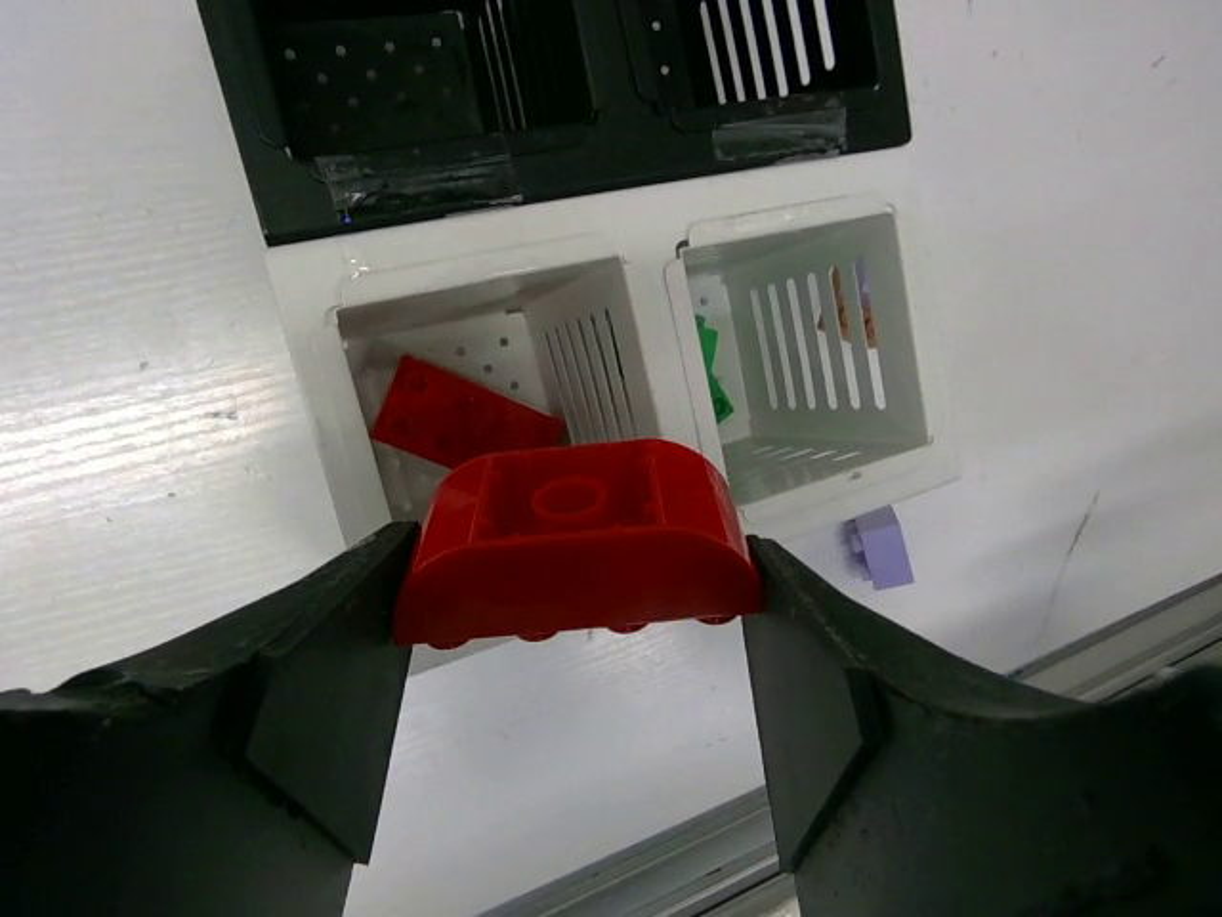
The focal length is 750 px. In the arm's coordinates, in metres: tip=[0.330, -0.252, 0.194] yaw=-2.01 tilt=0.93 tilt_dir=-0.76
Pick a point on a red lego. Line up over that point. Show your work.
Red lego: at (617, 535)
Spot straight below the gripper: (580, 549)
Gap right in the image: about -0.004 m
Gap up in the image: about 0.006 m
Image right, in the arm's axes = (cos(yaw), sin(yaw)) = (cos(-2.01), sin(-2.01)) = (-0.425, -0.905)
Image up, in the arm's axes = (-sin(yaw), cos(yaw)) = (0.905, -0.425)
Move = gap right * image right + gap up * image up = -0.004 * (-0.425, -0.905) + 0.006 * (0.905, -0.425) = (0.007, 0.001) m
Target = tip + move = (0.330, -0.252) + (0.007, 0.001) = (0.337, -0.251) m
Distance to move = sqrt(0.007^2 + 0.001^2) = 0.007 m
Lined up to begin with (within 0.02 m)? 0.007 < 0.02, so yes
